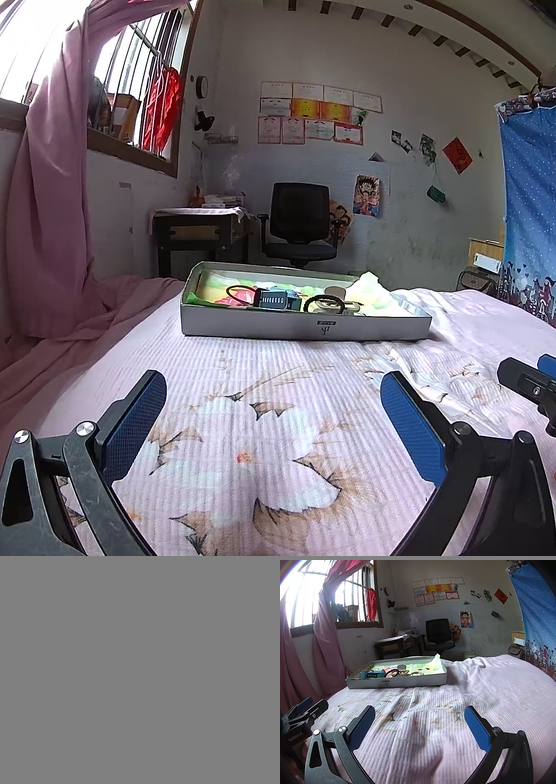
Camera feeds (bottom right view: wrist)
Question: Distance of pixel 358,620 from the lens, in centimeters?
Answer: Close to 90.2 centimeters.

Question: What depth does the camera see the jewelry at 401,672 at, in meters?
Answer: Roughly 0.334 meters.

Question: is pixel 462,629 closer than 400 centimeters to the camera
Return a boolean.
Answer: True

